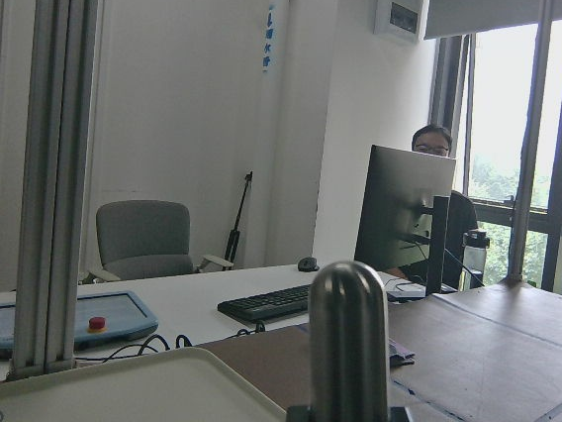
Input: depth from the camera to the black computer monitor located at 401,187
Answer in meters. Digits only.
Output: 1.217
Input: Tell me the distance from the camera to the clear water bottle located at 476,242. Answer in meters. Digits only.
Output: 1.387
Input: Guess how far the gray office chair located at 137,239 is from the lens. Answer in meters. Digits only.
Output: 2.059
